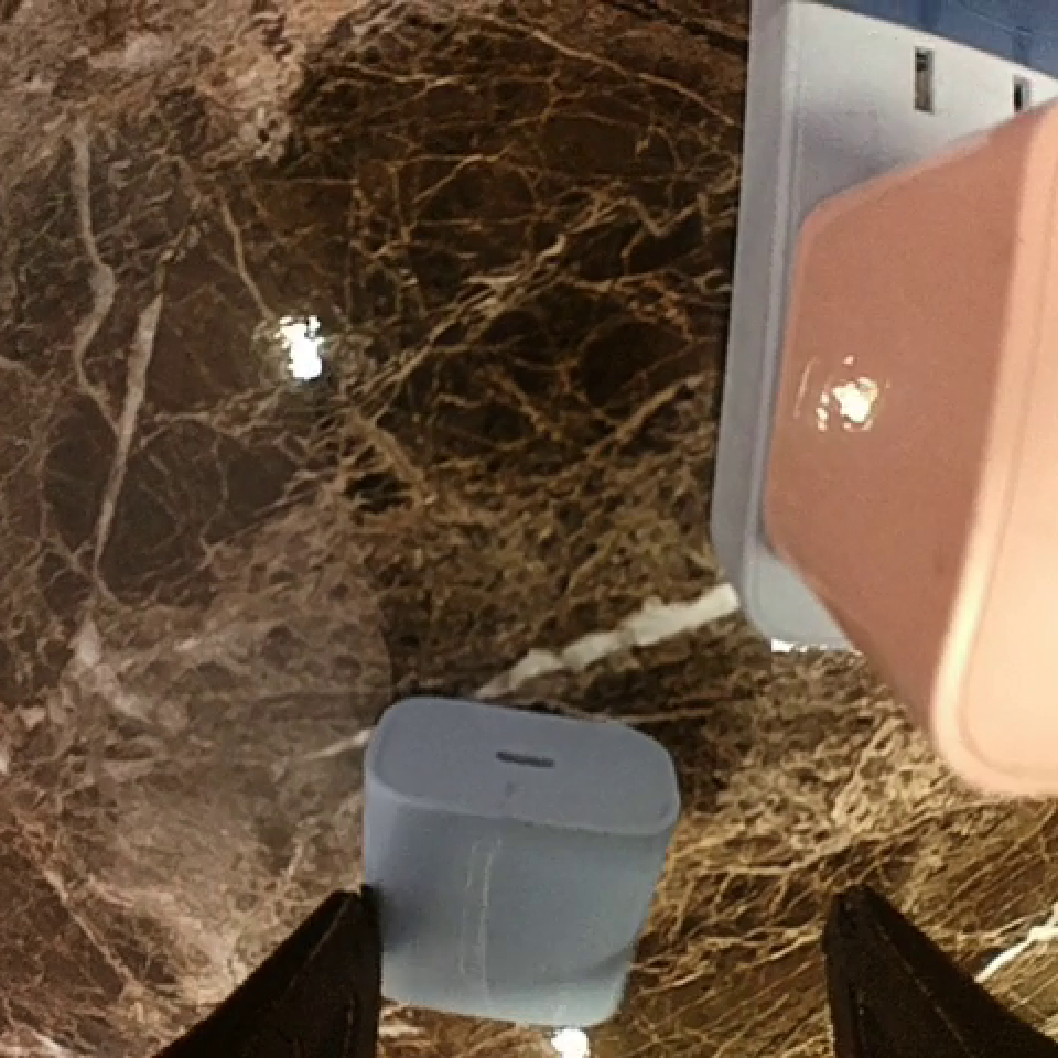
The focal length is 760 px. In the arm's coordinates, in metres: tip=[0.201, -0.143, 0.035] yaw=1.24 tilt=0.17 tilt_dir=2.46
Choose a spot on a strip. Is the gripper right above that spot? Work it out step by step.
Strip: at (754, 397)
Spot straight below the gripper: (611, 928)
Error right in the picture ≈ 0.016 m
Error up in the picture ≈ 0.069 m
Picture right, in the arm's axes = (cos(yaw), sin(yaw)) = (cos(1.24), sin(1.24)) = (0.325, 0.946)
Picture up, in the arm's axes = (-sin(yaw), cos(yaw)) = (-0.946, 0.325)
Move = error right × picture right + error up × picture up = 0.016 × (0.325, 0.946) + 0.069 × (-0.946, 0.325) = (-0.060, 0.038) m
New position = tip + move = (0.201, -0.143) + (-0.060, 0.038) = (0.141, -0.105) m
Distance to move = √((-0.060)² + 0.038²) = 0.071 m
Lined up (within 0.02 m)? 0.071 ≥ 0.02, so no
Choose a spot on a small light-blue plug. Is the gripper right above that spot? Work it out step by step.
Small light-blue plug: at (521, 860)
Spot straight below the gripper: (611, 928)
Error right in the picture ≈ -0.011 m
Error up in the picture ≈ 0.013 m
Picture right, in the arm's axes = (cos(yaw), sin(yaw)) = (cos(1.24), sin(1.24)) = (0.325, 0.946)
Picture up, in the arm's axes = (-sin(yaw), cos(yaw)) = (-0.946, 0.325)
Move = error right × picture right + error up × picture up = -0.011 × (0.325, 0.946) + 0.013 × (-0.946, 0.325) = (-0.016, -0.006) m
New position = tip + move = (0.201, -0.143) + (-0.016, -0.006) = (0.185, -0.149) m
Distance to move = √((-0.016)² + (-0.006)²) = 0.017 m
Lined up (within 0.02 m)? 0.017 < 0.02, so yes
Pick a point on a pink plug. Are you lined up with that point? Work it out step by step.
Pink plug: at (1054, 441)
Spot straight below the gripper: (611, 928)
Error right in the picture ≈ 0.021 m
Error up in the picture ≈ 0.071 m
Picture right, in the arm's axes = (cos(yaw), sin(yaw)) = (cos(1.24), sin(1.24)) = (0.325, 0.946)
Picture up, in the arm's axes = (-sin(yaw), cos(yaw)) = (-0.946, 0.325)
Move = error right × picture right + error up × picture up = 0.021 × (0.325, 0.946) + 0.071 × (-0.946, 0.325) = (-0.060, 0.043) m
New position = tip + move = (0.201, -0.143) + (-0.060, 0.043) = (0.141, -0.100) m
Distance to move = √((-0.060)² + 0.043²) = 0.074 m
Lined up (within 0.02 m)? 0.074 ≥ 0.02, so no
